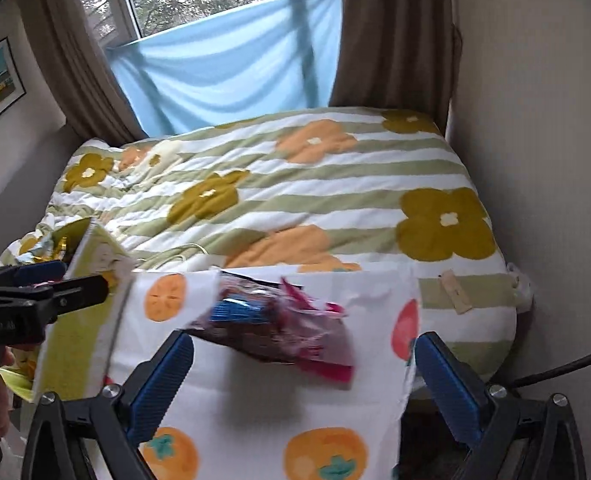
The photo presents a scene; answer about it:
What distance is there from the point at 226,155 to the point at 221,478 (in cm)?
97.5

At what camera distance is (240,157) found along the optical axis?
920 mm

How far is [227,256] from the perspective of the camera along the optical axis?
63.9cm

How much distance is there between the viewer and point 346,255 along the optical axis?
1.926ft

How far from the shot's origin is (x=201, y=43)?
3.361 feet

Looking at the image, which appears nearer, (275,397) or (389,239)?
(275,397)

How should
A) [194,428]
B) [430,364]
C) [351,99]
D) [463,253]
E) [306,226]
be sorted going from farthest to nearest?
[351,99] > [306,226] > [463,253] > [194,428] > [430,364]

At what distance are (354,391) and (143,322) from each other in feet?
1.037

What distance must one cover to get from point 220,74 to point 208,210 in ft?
2.969

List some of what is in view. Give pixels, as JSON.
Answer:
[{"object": "wall", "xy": [559, 182]}, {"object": "black cable", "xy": [580, 362]}]

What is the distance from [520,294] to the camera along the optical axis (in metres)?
0.499

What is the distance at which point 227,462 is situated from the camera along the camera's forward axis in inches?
8.25

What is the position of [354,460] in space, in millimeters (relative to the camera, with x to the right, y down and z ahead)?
(60, 225, 195)

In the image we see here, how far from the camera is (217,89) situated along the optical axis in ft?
4.014

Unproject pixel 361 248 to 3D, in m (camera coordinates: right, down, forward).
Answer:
(0.150, 0.019, 0.587)

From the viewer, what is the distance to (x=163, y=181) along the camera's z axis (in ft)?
3.092

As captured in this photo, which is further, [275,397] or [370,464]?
[275,397]

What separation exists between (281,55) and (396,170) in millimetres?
883
